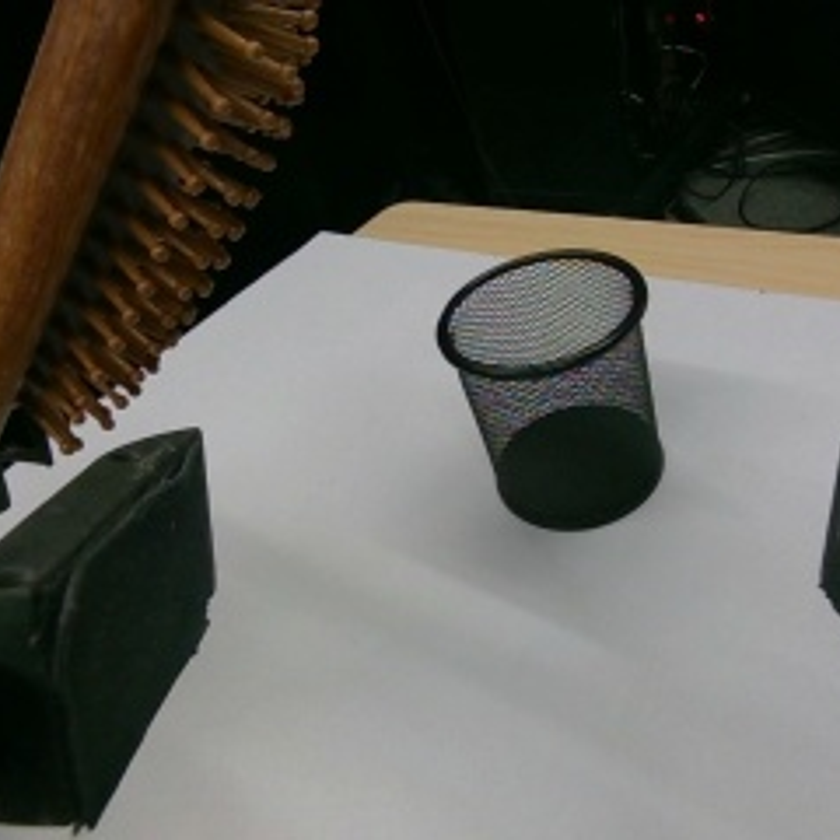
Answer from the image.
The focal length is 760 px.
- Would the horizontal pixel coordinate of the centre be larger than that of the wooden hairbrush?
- Yes.
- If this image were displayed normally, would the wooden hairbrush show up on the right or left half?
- Left.
